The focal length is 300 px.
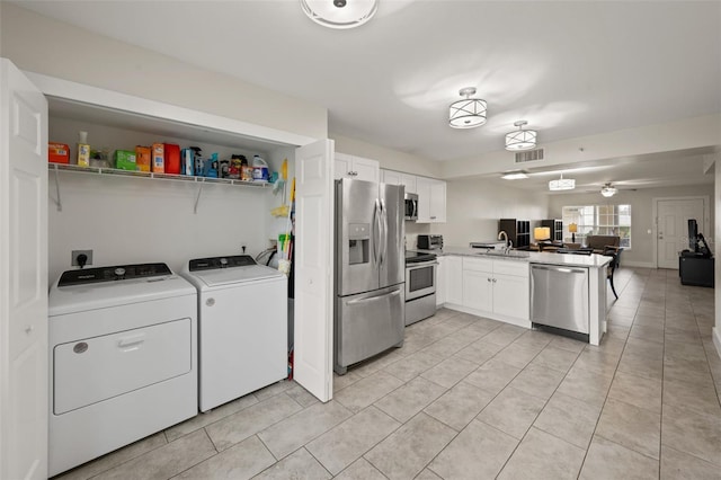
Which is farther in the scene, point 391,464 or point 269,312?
point 269,312

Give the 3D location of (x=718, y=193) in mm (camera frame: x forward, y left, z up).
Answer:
(3283, -3879, 507)

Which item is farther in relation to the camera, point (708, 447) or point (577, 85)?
point (577, 85)

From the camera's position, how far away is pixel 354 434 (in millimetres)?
1952

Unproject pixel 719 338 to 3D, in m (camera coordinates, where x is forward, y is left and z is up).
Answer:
(3.14, -3.72, -1.02)

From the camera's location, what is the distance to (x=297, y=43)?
1.89 metres

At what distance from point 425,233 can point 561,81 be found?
3.28 m

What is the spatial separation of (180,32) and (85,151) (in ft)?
3.41

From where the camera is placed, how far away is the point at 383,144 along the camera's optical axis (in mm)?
4328

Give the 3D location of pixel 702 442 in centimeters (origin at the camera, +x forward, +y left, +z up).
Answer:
(186, -211, -125)

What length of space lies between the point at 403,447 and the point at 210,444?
1191 millimetres

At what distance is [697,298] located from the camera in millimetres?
5340

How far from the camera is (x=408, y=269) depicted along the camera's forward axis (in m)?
3.85

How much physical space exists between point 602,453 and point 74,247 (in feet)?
12.2

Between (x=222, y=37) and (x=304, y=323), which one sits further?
(x=304, y=323)

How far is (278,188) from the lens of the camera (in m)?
2.91

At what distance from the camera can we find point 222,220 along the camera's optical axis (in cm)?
289

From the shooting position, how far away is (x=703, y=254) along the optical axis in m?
6.29

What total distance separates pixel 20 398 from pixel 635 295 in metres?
7.81

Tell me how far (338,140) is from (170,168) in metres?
2.05

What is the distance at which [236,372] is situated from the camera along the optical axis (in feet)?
7.47

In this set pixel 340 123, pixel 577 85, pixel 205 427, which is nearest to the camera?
pixel 205 427

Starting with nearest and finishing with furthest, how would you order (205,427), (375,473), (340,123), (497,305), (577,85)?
1. (375,473)
2. (205,427)
3. (577,85)
4. (340,123)
5. (497,305)
